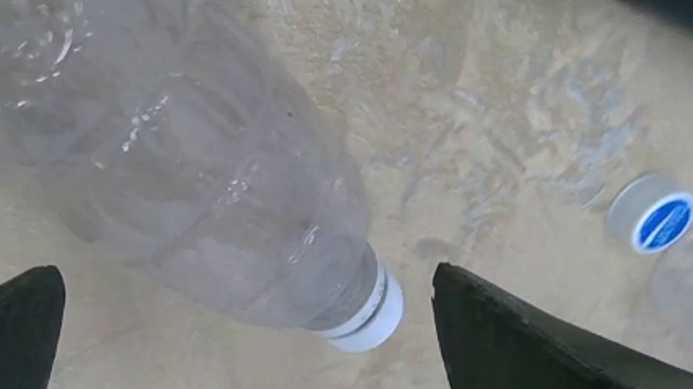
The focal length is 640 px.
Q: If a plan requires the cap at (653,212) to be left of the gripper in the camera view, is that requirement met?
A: No.
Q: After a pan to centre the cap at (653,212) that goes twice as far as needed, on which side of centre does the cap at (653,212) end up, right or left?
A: Left.
